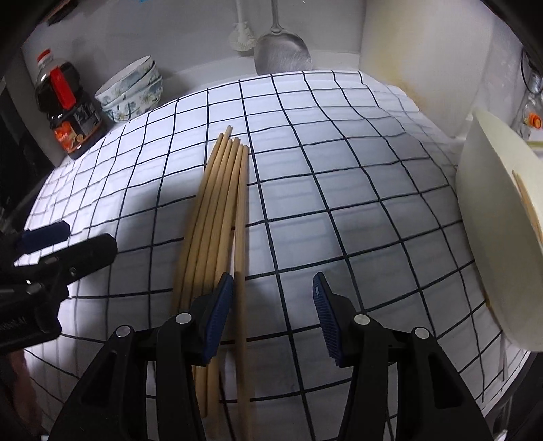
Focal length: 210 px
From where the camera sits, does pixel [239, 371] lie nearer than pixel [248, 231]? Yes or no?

Yes.

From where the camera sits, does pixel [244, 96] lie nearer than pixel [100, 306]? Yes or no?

No.

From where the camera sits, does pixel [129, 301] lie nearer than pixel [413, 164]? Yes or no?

Yes.

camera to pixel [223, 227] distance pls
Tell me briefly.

Judging by eye, pixel [223, 227] is 14.7 cm from the camera.

